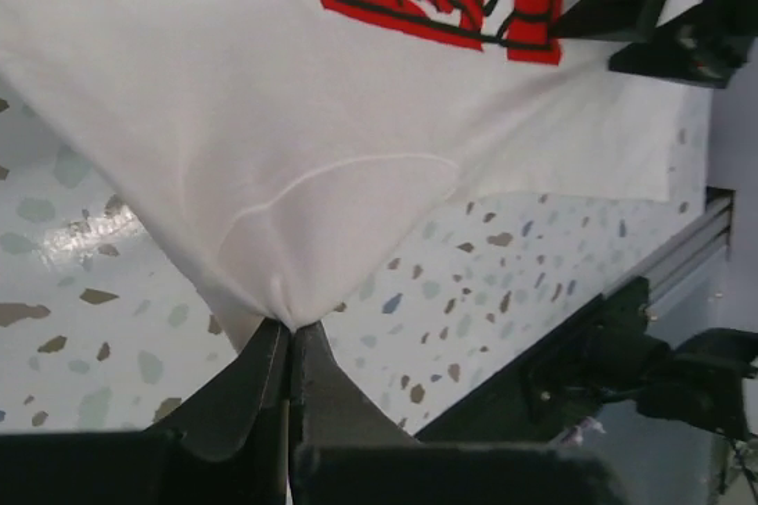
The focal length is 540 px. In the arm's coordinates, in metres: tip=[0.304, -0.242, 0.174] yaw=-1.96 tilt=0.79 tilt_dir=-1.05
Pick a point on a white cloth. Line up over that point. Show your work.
White cloth: at (279, 133)
Going straight down, the gripper lands at: (142, 217)
Offset right in the image: about 0.074 m
Offset up in the image: about 0.040 m
Image right, in the arm's axes = (cos(yaw), sin(yaw)) = (cos(-1.96), sin(-1.96)) = (-0.379, -0.925)
Image up, in the arm's axes = (-sin(yaw), cos(yaw)) = (0.925, -0.379)
Move = offset right * image right + offset up * image up = 0.074 * (-0.379, -0.925) + 0.040 * (0.925, -0.379) = (0.009, -0.084) m
New position = tip + move = (0.304, -0.242) + (0.009, -0.084) = (0.313, -0.326) m
Distance to move = sqrt(0.009^2 + (-0.084)^2) = 0.084 m
Already lined up (within 0.02 m)? 0.084 >= 0.02, so no
